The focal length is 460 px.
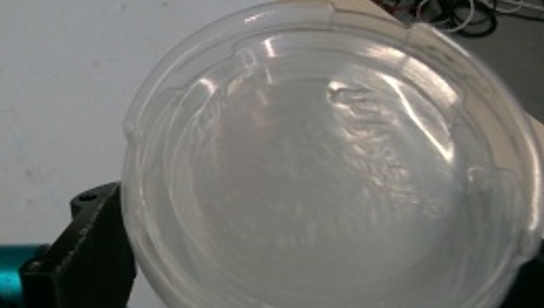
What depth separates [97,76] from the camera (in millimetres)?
303

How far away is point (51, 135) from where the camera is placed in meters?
0.28

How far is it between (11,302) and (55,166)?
21.0cm

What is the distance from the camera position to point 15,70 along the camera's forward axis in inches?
11.99

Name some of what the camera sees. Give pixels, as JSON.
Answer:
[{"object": "clear lid", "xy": [333, 179]}]

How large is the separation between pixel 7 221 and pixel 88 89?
0.10 meters

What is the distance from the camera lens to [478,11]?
1.32 meters

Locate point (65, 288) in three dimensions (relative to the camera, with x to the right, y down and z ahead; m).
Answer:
(-0.034, 0.022, 0.071)

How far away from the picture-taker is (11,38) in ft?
1.05

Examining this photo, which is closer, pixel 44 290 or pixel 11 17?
pixel 44 290

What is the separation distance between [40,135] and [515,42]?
1.29 meters

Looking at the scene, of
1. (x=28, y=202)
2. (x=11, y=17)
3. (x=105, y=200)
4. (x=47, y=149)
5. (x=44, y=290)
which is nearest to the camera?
(x=44, y=290)

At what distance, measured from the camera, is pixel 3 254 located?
77 millimetres

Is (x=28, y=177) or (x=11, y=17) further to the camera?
(x=11, y=17)

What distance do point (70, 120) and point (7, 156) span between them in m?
0.04

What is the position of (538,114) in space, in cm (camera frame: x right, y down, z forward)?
(62.9, -9.1, 114.4)

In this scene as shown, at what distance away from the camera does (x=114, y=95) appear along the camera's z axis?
0.965ft

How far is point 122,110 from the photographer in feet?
0.94
